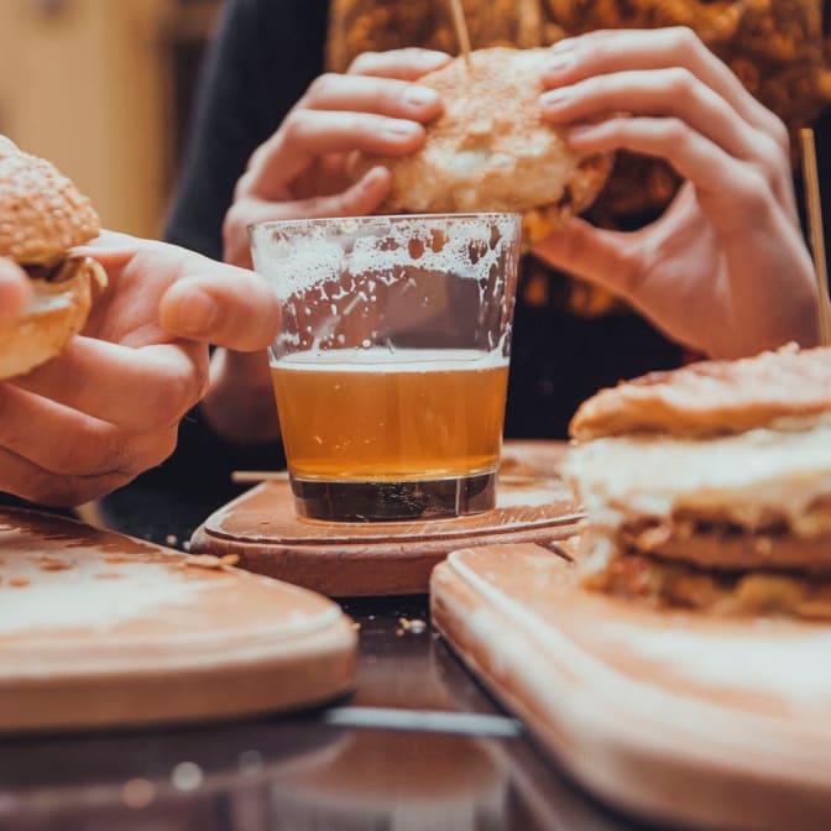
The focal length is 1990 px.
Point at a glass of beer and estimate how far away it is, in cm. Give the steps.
Pixel: (391, 359)
Endpoints: (391, 519), (393, 218)
Size in the image = sqrt((393 - 391)^2 + (519 - 218)^2) = 301 px
True size ≈ 9.9 cm
Distance = focal length * true size / size in the image = 1990 * 9.9 / 301 = 65.5 cm
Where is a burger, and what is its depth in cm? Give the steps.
Pixel: (492, 147)
Endpoints: (359, 157), (609, 170)
Size in the image = sqrt((609 - 359)^2 + (170 - 157)^2) = 250 px
True size ≈ 9.5 cm
Distance = focal length * true size / size in the image = 1990 * 9.5 / 250 = 75.6 cm
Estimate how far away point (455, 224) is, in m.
0.646
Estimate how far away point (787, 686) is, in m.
0.466
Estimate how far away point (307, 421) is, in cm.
65.7
